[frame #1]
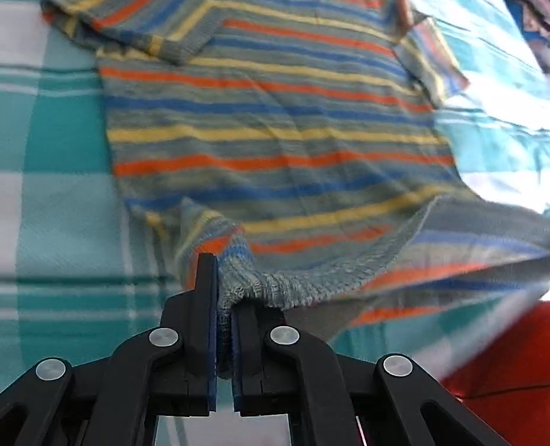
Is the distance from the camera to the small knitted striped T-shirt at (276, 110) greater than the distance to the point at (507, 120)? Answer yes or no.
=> No
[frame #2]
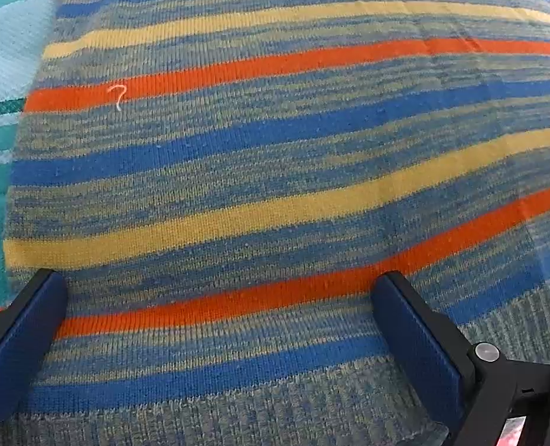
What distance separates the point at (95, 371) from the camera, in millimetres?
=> The distance from the camera to the point at (95, 371) comes out to 86 millimetres.
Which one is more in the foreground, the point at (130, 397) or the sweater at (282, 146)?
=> Of the point at (130, 397) and the sweater at (282, 146), nearest the camera position is the point at (130, 397).
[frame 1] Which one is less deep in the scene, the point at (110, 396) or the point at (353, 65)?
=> Of the point at (110, 396) and the point at (353, 65), nearest the camera position is the point at (110, 396).
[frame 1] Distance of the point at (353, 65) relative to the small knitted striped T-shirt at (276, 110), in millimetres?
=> A straight line from the small knitted striped T-shirt at (276, 110) to the point at (353, 65) would be 136 millimetres long.
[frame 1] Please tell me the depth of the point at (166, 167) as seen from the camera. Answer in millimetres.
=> The distance from the camera to the point at (166, 167) is 251 millimetres.
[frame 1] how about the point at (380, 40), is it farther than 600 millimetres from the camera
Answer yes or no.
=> No
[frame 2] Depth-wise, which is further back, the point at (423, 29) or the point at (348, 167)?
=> Checking the point at (423, 29) against the point at (348, 167), the farther from the camera turns out to be the point at (423, 29).
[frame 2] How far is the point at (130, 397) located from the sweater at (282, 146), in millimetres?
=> Measured point to point, the point at (130, 397) and the sweater at (282, 146) are 88 millimetres apart.
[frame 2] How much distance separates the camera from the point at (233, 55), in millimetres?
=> Looking through the camera, the point at (233, 55) is about 124 millimetres away.
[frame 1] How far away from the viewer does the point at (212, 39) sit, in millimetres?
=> In camera coordinates, the point at (212, 39) has a depth of 303 millimetres.
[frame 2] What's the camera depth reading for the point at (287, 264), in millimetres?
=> The point at (287, 264) is at a depth of 104 millimetres.
